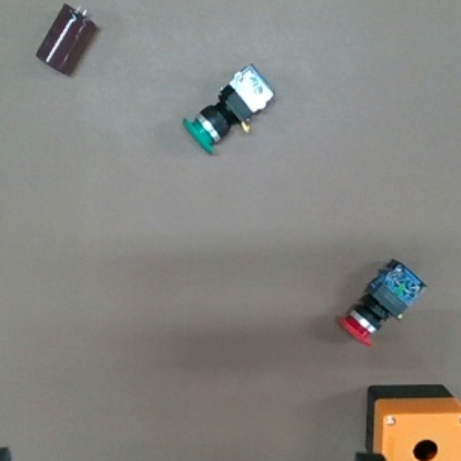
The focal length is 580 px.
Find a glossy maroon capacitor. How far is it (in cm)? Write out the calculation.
Position in the image: (69, 33)
Edge pixels: (51, 66), (83, 12)
Size in pixels = sqrt((83 - 51)**2 + (66 - 12)**2) = 63 px
Actual size ~ 5.3 cm
Distance from the camera = focal length * actual size / size in pixels = 580 * 5.3 / 63 = 48.8 cm
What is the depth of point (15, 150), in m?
0.529
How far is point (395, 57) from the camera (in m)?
0.509
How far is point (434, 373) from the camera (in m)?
0.563
